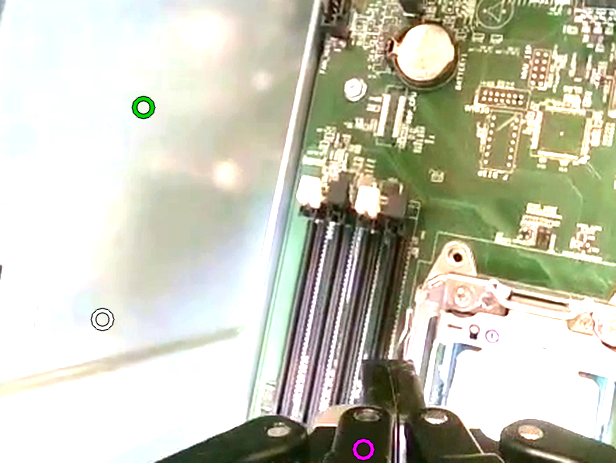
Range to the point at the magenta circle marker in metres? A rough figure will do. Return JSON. {"value_m": 0.10}
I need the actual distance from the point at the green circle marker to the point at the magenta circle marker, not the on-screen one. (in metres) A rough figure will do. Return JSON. {"value_m": 0.09}
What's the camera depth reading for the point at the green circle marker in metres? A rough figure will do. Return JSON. {"value_m": 0.13}
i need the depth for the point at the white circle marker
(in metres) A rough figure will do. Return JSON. {"value_m": 0.13}
